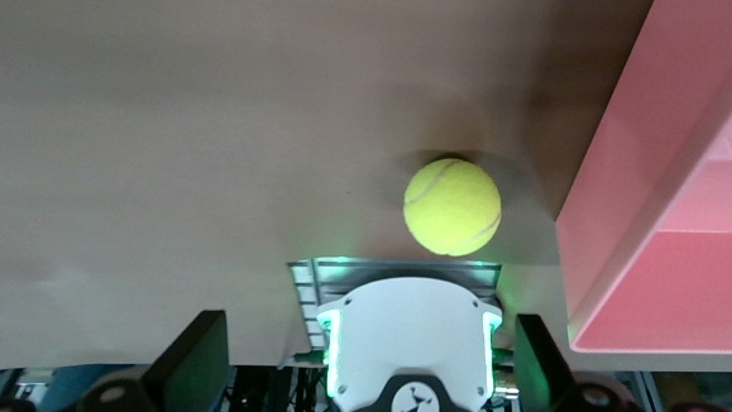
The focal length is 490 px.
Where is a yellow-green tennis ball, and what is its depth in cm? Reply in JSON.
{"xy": [450, 195], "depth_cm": 32.4}
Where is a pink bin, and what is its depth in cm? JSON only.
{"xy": [684, 225], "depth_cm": 41.8}
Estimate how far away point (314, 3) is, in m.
0.27
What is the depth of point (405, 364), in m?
0.41
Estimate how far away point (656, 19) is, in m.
0.25
